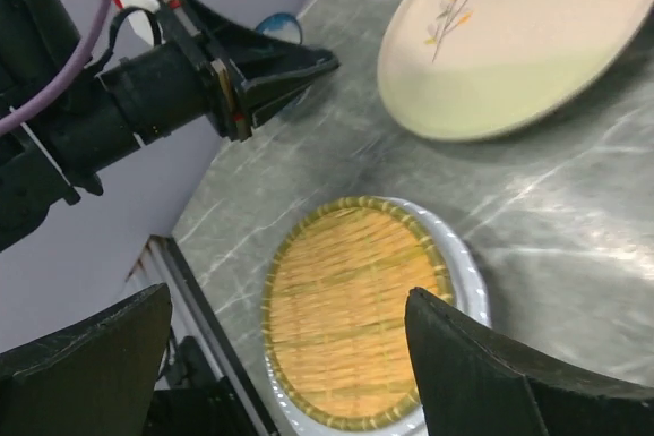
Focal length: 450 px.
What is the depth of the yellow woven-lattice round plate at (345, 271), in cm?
34.4
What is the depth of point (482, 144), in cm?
35.1
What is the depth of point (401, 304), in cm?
32.4
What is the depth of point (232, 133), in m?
0.334
